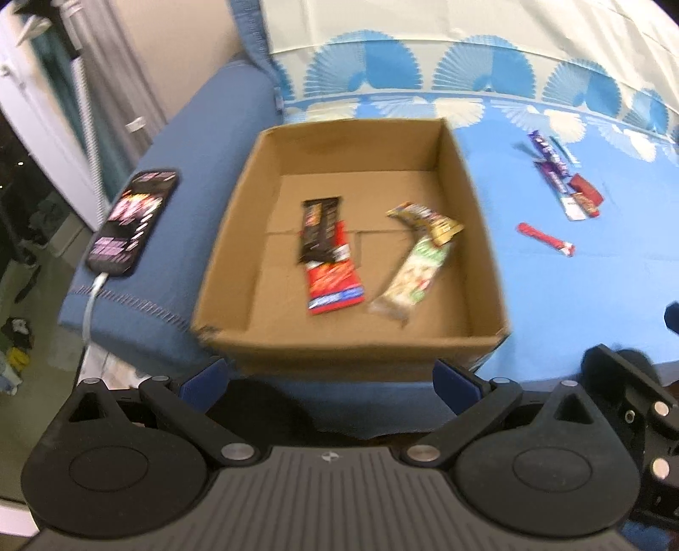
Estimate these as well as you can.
Depth-wise, which is further back, the surface at <481, 359> or the green-and-white nut pack? Use a full sentence. Answer none if you can't see it.
=> Between the surface at <481, 359> and the green-and-white nut pack, the greater distance from the camera belongs to the green-and-white nut pack.
I want to know how far the dark blue armrest located at <203, 140> is from the camera. Use a full sentence. Answer none if you can't see it.
=> The z-distance from the camera to the dark blue armrest located at <203, 140> is 42.3 cm.
The small red pack located at <585, 195> from the surface at <319, 204>, distance? Use a full sentence. Answer none if you can't see it.
=> Measured in 3D, the distance from the small red pack located at <585, 195> to the surface at <319, 204> is 51.2 cm.
Distance between the surface at <360, 46> and the cardboard box located at <352, 347> please
Use a full sentence. Answer none if you can't see it.
=> The surface at <360, 46> and the cardboard box located at <352, 347> are 65.7 cm apart.
